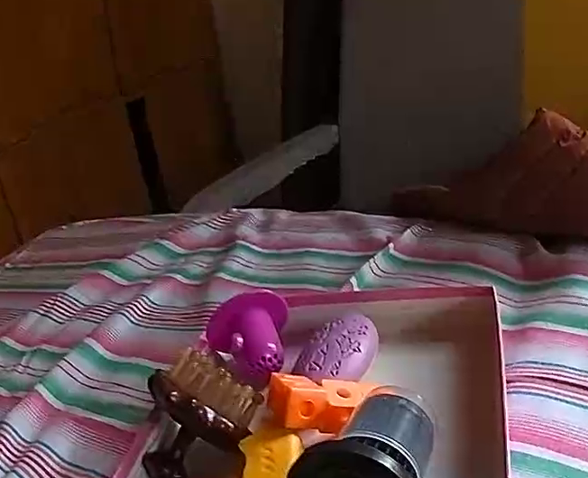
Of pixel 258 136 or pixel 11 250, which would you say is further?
pixel 258 136

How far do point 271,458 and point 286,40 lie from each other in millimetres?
1193

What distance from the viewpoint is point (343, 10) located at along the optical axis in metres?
1.137

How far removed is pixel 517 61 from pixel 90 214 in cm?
93.8

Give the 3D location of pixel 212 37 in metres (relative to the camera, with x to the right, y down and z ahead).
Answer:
(-0.265, -0.602, 1.560)

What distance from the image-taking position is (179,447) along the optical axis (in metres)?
0.275

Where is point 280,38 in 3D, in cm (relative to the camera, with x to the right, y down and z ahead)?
(-6.8, -56.9, 150.2)

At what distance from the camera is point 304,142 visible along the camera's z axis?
3.557 ft

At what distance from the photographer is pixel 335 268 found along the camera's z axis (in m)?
0.480

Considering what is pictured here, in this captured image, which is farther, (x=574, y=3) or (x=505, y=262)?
(x=574, y=3)

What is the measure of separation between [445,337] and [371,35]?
906mm

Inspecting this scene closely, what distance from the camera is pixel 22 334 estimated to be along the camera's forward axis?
541mm

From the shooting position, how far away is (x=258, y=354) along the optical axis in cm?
33.5

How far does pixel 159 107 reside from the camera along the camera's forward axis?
55.37 inches

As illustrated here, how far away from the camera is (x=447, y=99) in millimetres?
1023

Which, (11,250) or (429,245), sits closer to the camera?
(429,245)

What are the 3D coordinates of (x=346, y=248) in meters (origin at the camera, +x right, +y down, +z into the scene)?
(0.048, 0.009, 0.511)

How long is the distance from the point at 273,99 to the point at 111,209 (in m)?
0.561

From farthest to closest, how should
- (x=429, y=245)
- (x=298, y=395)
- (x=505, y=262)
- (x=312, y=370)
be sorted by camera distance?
(x=429, y=245), (x=505, y=262), (x=312, y=370), (x=298, y=395)

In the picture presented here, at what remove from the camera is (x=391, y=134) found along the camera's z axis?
1104 millimetres

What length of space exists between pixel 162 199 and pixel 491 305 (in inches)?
47.07

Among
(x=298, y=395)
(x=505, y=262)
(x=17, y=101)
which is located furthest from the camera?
(x=17, y=101)

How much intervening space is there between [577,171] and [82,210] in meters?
1.076
